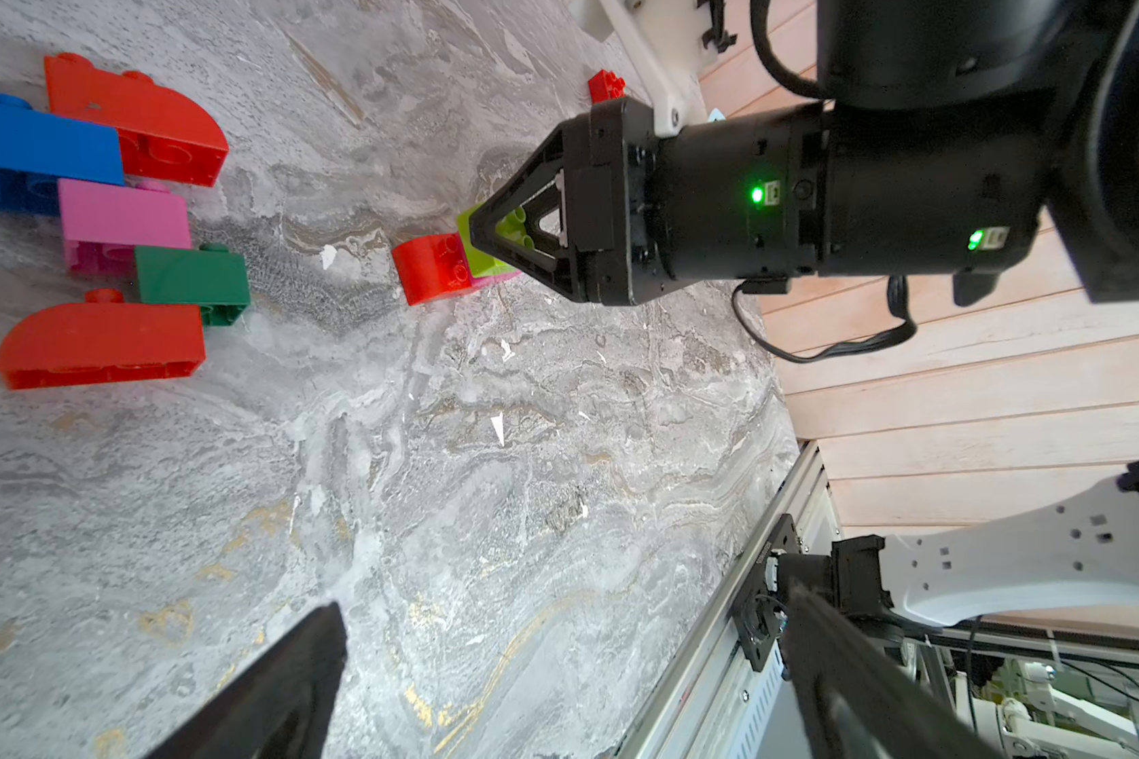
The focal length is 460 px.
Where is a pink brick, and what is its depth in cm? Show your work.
Location: (113, 217)
Endpoints: (122, 276), (125, 187)
Size in the image = √((125 - 122)² + (276 - 187)²) = 89 px
Real size ≈ 3.0 cm
Depth = focal length × real size / size in the image = 460 × 3.0 / 89 = 15.5 cm
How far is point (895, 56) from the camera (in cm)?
10.9
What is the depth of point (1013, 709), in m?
0.970
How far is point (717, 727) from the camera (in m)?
0.390
